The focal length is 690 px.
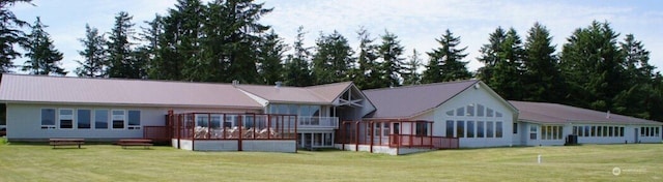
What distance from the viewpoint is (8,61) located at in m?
56.4

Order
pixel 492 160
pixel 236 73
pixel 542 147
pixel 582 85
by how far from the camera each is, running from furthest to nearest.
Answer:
pixel 582 85 → pixel 236 73 → pixel 542 147 → pixel 492 160

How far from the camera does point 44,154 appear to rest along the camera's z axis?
2789 centimetres

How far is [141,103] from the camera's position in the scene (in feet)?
131

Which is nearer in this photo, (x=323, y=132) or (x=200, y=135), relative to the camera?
(x=200, y=135)

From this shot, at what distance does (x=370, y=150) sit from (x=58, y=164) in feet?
73.5

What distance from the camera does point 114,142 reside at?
38.7m

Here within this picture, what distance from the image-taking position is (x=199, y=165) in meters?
23.0

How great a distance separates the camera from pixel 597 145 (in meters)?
47.0

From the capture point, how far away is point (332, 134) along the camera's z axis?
4650 centimetres

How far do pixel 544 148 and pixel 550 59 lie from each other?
120ft

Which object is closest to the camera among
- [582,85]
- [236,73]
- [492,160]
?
[492,160]

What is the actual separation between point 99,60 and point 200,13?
13.0 meters

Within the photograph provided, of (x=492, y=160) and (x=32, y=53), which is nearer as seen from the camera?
(x=492, y=160)

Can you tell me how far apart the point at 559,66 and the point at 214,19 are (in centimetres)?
3949

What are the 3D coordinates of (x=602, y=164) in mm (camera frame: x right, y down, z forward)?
(9226, 2523, 23344)

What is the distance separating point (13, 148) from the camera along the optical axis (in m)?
31.5

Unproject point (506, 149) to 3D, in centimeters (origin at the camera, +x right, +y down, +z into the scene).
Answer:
(993, 333, 3900)

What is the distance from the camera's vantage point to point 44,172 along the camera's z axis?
19922 millimetres

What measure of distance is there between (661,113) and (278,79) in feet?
148

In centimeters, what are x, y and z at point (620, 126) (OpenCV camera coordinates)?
(2278, 282, 5412)

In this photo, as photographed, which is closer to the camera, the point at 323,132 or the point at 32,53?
the point at 323,132

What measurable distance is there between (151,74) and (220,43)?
376 inches
